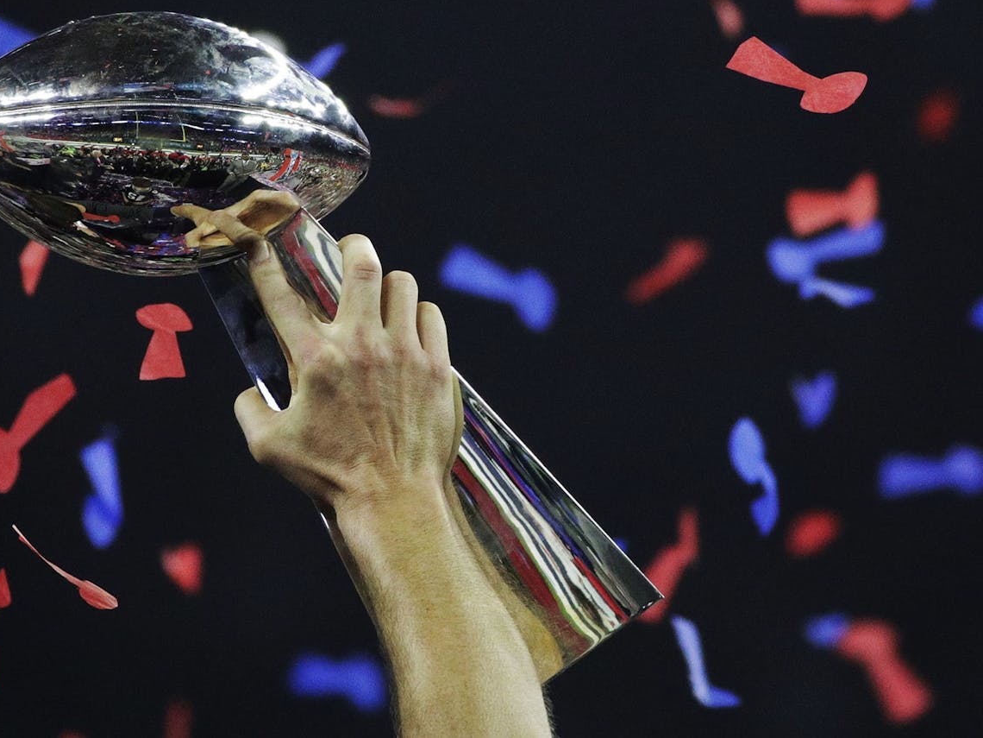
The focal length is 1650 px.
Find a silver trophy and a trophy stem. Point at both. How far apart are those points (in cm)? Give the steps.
Silver trophy: at (219, 149), depth ≈ 100.7 cm
Trophy stem: at (482, 471), depth ≈ 109.5 cm
Difference across the image ≈ 26.3 cm
Depth difference = 109.5 - 100.7 = 8.8 cm
Distance = sqrt(difference across the image^2 + depth difference^2) = sqrt(26.3^2 + 8.8^2) = 27.7 cm
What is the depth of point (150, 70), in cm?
101.2
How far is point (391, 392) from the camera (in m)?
1.051
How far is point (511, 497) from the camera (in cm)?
108.9
